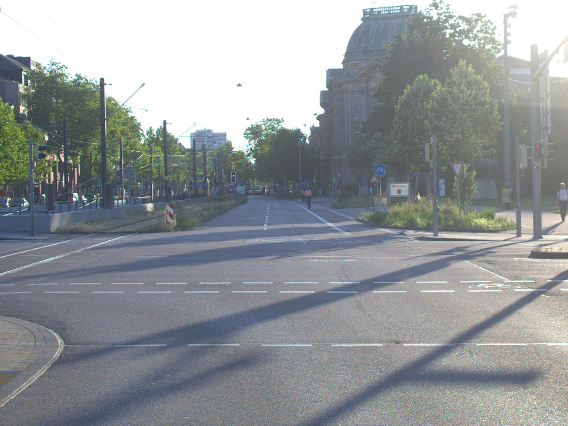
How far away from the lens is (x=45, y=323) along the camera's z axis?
46.4 ft

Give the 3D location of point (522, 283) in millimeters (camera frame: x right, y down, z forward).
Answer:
(3877, 1145, 19734)

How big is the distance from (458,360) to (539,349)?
1.19 meters

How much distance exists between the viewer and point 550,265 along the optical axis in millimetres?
23925

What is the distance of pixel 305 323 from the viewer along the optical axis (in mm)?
13991

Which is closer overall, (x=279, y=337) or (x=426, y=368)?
(x=426, y=368)

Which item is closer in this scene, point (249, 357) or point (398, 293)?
point (249, 357)

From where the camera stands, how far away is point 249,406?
8.72m

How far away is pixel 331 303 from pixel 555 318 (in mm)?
3303

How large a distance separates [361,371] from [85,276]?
39.3 feet

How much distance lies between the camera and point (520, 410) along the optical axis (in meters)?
8.50

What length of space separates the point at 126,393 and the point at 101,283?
11.0 m

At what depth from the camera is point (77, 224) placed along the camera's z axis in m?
46.1

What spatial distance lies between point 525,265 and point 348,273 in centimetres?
414

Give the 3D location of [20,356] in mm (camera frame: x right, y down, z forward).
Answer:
(-2426, 1311, 11249)

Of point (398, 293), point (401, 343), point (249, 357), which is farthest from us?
point (398, 293)

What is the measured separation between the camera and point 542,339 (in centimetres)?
1260

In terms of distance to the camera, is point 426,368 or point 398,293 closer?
point 426,368

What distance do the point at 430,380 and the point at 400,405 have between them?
1.13 metres

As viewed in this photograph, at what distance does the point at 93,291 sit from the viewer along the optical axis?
60.7 feet

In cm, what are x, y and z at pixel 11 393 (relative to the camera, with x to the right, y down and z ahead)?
(-204, 134, 915)

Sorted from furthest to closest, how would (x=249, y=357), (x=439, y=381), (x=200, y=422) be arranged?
(x=249, y=357) > (x=439, y=381) > (x=200, y=422)

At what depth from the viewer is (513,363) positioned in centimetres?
1078
